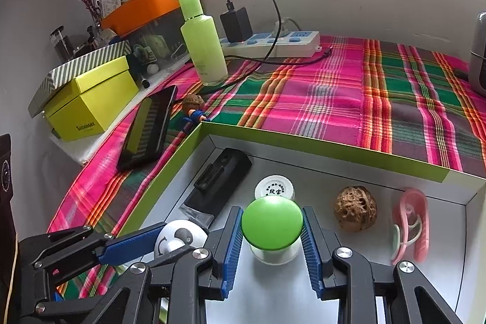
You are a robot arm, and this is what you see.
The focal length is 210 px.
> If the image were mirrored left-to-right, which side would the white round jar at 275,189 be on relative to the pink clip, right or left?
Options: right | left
right
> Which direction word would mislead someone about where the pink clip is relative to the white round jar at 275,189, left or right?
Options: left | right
left
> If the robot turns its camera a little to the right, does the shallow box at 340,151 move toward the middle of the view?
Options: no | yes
yes
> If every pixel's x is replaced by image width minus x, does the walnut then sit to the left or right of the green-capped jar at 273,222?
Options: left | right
left
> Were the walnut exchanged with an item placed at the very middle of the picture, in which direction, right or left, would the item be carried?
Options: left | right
right
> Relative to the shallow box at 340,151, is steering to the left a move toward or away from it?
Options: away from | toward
away from
